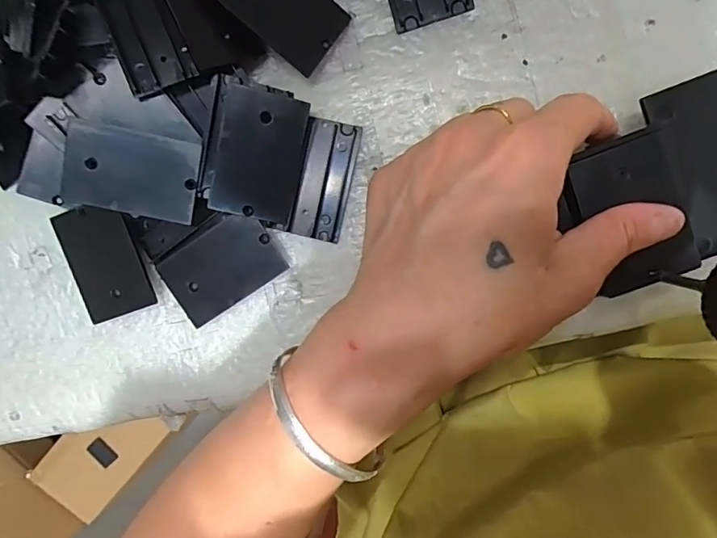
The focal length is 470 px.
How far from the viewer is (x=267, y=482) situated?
6.35 inches

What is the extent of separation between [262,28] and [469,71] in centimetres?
9.4

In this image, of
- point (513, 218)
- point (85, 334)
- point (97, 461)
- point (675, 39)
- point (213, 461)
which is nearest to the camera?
point (513, 218)

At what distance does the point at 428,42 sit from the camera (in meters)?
0.214

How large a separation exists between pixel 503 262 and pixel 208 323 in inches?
5.88

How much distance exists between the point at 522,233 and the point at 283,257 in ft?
0.384

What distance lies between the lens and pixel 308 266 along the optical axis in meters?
0.227

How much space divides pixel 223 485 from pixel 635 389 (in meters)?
0.203

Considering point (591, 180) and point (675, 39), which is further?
point (675, 39)

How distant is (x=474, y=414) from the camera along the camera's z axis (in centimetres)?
27.2

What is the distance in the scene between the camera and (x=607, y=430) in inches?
9.54

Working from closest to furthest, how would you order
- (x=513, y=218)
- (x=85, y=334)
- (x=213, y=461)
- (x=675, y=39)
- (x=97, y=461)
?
(x=513, y=218), (x=213, y=461), (x=675, y=39), (x=85, y=334), (x=97, y=461)

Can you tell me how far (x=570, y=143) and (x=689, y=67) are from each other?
105 millimetres

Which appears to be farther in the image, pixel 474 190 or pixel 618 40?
pixel 618 40

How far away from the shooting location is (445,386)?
0.146 meters

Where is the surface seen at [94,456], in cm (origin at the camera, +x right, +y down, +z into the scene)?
(-53.2, 37.9, 94.4)

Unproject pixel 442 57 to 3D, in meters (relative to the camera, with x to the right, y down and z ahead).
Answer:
(0.039, -0.096, 0.214)

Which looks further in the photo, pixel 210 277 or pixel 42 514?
pixel 42 514

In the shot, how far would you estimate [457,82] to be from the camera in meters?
0.214

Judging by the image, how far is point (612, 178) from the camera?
182mm

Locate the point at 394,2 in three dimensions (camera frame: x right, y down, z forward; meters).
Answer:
(0.016, -0.121, 0.213)

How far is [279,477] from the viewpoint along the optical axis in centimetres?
16.0
